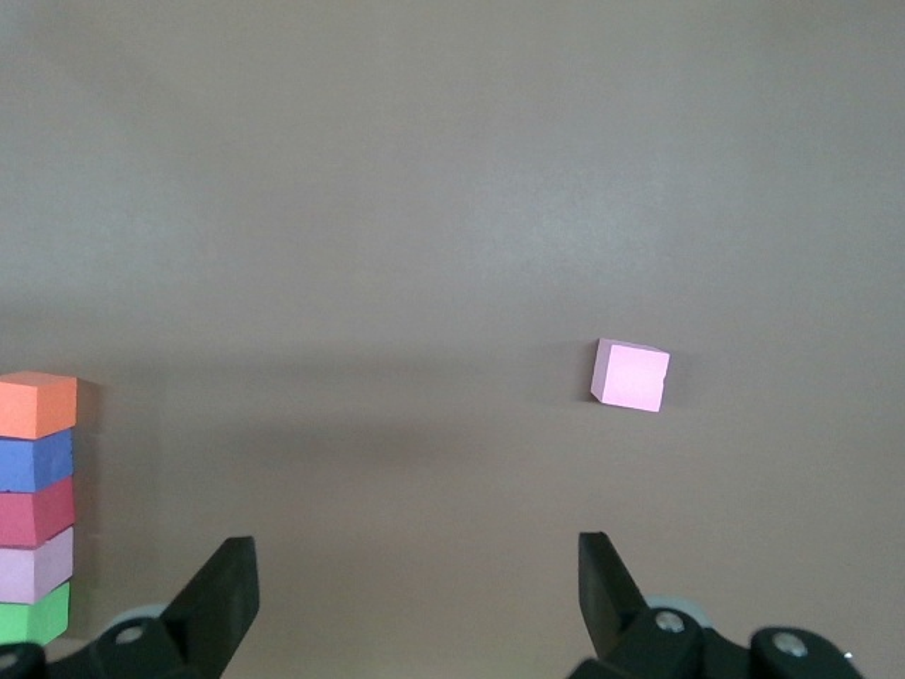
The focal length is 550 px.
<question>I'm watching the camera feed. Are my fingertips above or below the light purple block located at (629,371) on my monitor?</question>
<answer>below</answer>
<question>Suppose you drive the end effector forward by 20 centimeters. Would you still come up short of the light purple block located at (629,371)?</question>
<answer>yes</answer>
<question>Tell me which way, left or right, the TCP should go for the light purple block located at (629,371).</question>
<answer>right</answer>
